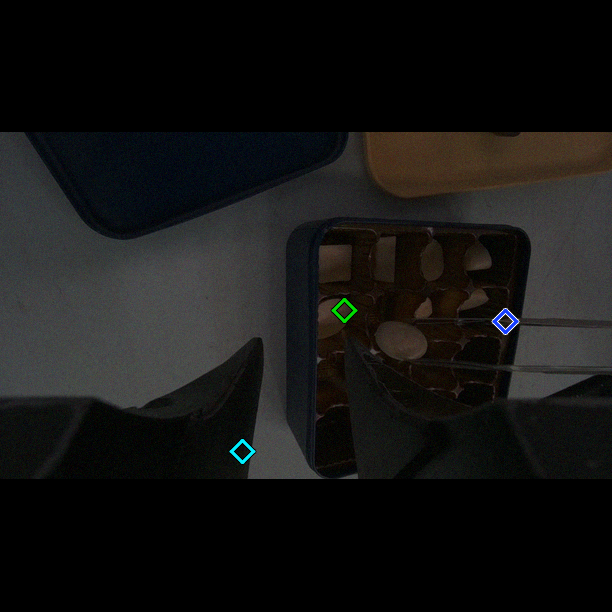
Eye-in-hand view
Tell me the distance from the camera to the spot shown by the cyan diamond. 10.2 cm
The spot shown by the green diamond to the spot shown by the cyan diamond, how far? 15.2 cm
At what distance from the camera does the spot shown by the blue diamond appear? 25.8 cm
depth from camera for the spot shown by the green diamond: 23.9 cm
